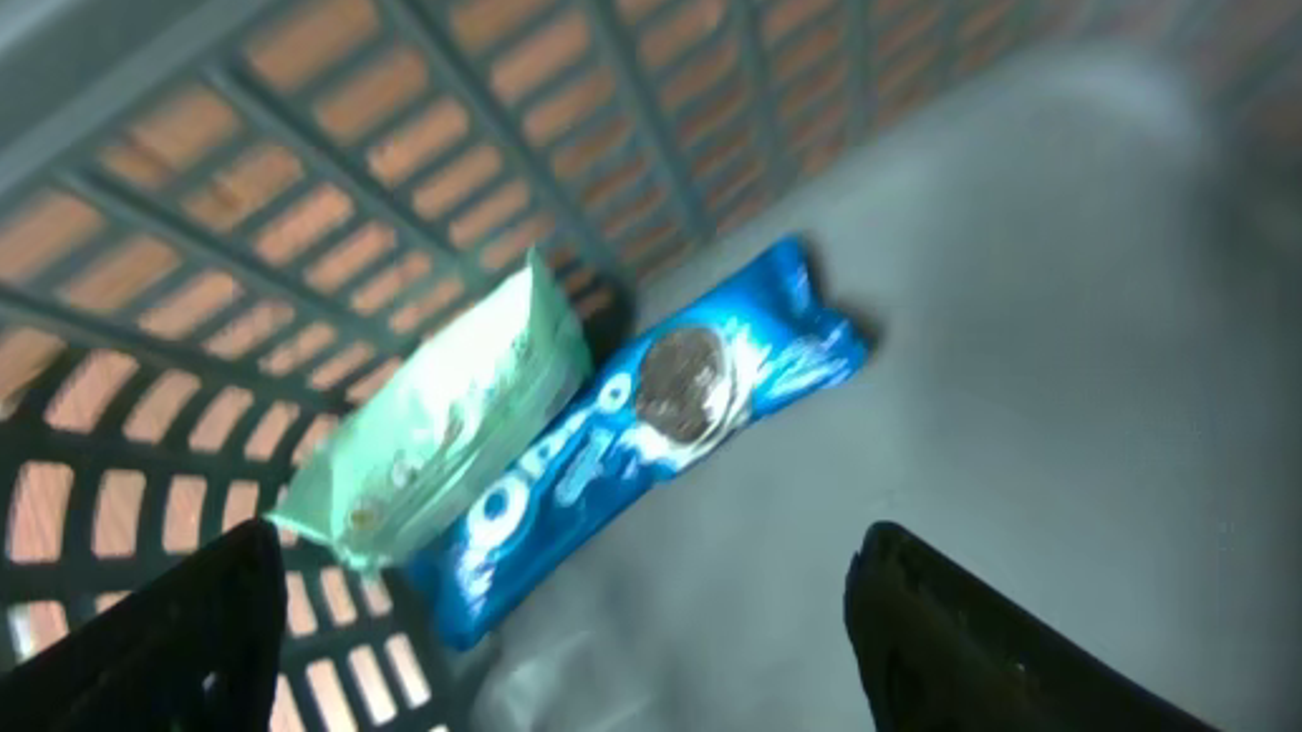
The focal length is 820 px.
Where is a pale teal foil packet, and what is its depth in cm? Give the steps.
Location: (473, 395)
Edge pixels: (323, 544), (570, 306)
Apparent span = √((570 − 323)² + (544 − 306)²) = 343 px
True span ≈ 11.2 cm
Depth = focal length × true span / apparent span = 820 × 11.2 / 343 = 26.8 cm
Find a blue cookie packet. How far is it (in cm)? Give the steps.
Location: (753, 344)
Edge pixels: (418, 589), (818, 303)
Apparent span = √((818 − 418)² + (589 − 303)²) = 492 px
True span ≈ 18.7 cm
Depth = focal length × true span / apparent span = 820 × 18.7 / 492 = 31.2 cm
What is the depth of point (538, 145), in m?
0.227
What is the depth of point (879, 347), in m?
0.310
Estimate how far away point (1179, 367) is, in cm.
28.2
